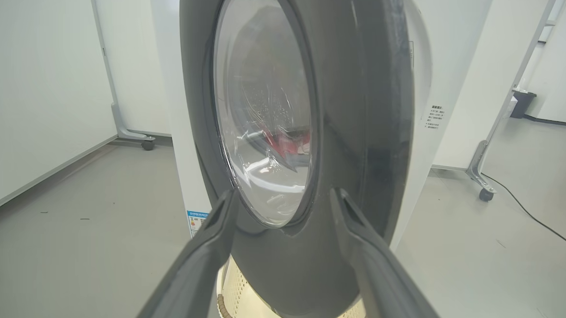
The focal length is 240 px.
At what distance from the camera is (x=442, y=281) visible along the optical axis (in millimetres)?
609

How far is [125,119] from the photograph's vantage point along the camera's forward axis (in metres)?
1.12

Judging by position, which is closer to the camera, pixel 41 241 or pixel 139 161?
pixel 41 241

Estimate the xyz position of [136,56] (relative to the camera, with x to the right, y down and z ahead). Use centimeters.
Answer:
(-60.3, -42.1, 94.5)

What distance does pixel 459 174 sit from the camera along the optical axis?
1.17 m

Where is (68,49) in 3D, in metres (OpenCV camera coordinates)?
(-0.767, -0.395, 0.798)

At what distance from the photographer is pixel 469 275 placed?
635mm

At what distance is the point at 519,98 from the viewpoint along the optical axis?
7.750 feet

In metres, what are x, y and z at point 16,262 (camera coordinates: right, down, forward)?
(-0.669, 0.261, 0.550)

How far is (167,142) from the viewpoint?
1.21 m

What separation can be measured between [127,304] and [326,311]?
0.53m

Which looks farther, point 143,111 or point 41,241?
point 143,111

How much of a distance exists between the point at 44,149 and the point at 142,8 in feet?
2.02

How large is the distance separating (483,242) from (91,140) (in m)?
1.52

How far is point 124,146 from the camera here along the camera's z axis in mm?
1174

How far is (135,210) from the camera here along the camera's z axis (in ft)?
2.50

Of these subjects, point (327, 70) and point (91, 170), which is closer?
point (327, 70)

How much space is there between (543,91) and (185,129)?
3.45 m

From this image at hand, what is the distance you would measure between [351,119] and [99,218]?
34.55 inches

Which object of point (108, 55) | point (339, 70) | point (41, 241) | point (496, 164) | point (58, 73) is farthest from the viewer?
point (496, 164)

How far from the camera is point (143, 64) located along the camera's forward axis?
0.96 meters

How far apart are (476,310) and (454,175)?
0.79 m

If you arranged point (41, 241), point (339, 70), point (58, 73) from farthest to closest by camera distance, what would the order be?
point (58, 73)
point (41, 241)
point (339, 70)
